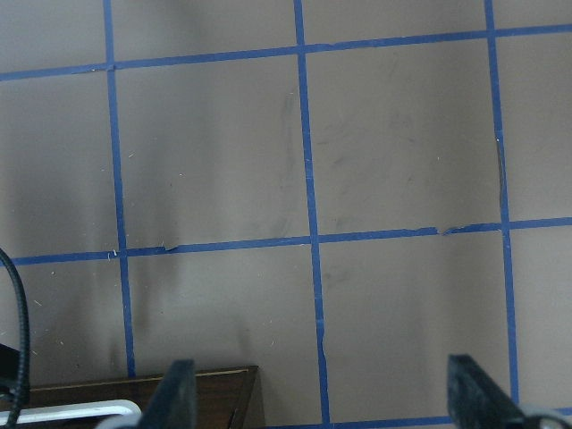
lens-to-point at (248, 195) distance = 20.6 inches
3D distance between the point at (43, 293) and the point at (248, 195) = 11.5 inches
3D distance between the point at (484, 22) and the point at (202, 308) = 19.9 inches
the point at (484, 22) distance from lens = 20.3 inches
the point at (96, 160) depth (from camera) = 20.8 inches
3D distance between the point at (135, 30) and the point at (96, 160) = 6.8 inches
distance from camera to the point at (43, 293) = 20.9 inches
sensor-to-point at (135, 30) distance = 20.7 inches
